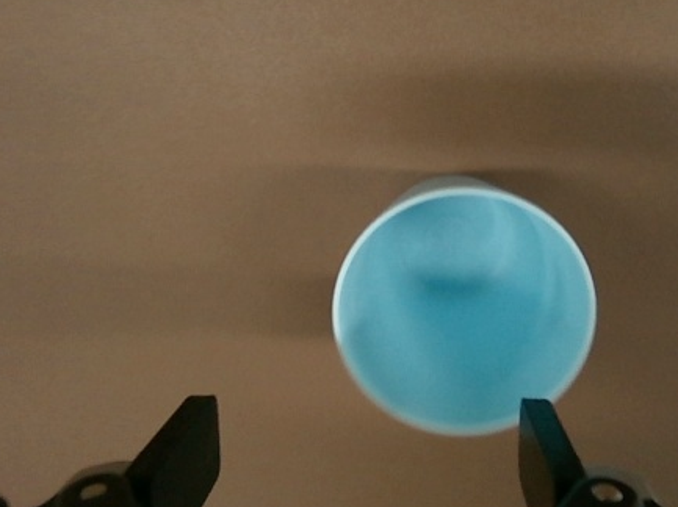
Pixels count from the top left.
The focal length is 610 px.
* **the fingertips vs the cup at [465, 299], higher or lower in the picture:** Lower
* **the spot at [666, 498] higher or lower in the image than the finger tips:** Lower
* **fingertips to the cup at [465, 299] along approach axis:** 3 in
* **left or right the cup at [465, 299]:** Right
